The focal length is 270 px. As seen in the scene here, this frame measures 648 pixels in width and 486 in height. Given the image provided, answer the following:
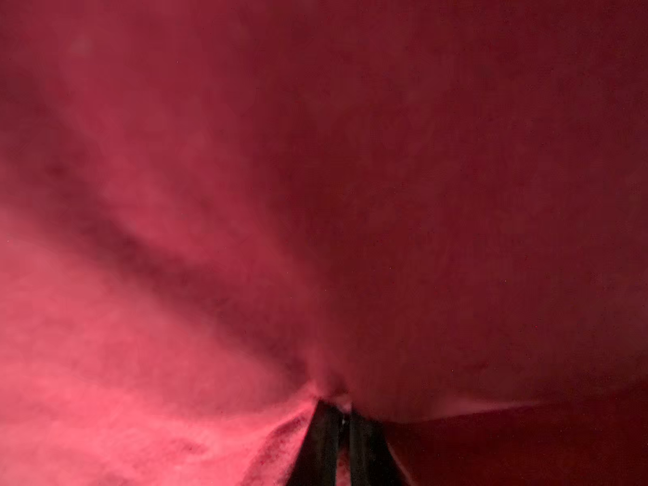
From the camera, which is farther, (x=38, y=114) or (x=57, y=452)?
(x=57, y=452)

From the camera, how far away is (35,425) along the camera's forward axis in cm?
7.4

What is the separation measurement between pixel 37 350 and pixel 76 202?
35 mm

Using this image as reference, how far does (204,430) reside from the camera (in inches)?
3.49

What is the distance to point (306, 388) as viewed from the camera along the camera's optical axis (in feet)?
0.281

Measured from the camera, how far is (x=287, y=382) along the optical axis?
0.280 feet

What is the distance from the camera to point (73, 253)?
0.059 metres

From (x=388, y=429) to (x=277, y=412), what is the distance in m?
0.036

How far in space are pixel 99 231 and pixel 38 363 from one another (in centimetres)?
3.5

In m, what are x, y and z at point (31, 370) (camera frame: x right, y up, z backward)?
(-0.068, -0.028, -0.067)

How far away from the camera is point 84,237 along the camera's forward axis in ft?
0.191

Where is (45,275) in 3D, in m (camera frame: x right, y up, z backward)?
(-0.057, -0.006, -0.059)

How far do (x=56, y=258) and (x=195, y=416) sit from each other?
0.056 meters

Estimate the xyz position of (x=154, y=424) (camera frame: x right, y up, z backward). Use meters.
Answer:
(-0.049, -0.050, -0.082)

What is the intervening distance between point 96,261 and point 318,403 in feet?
0.219

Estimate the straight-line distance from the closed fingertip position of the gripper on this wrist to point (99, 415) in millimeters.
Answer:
69

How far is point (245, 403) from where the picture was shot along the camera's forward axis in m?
0.087

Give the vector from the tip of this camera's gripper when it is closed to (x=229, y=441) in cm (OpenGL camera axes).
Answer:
(-3.8, -1.1, 0.1)

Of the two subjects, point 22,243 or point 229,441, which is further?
point 229,441

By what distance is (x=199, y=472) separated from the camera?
9.7cm

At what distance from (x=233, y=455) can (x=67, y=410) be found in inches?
1.99

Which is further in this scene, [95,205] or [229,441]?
[229,441]

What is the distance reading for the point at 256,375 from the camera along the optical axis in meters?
0.084
